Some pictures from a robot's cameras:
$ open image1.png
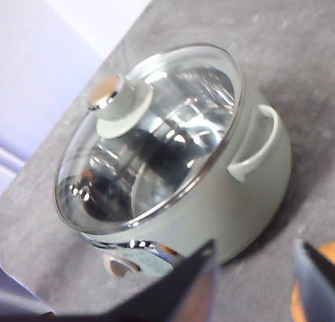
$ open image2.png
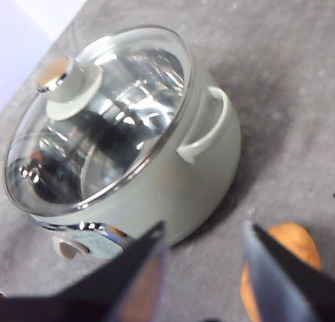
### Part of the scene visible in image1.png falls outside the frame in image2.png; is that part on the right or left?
left

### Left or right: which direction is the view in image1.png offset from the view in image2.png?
left

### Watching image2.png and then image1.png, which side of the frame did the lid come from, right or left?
left

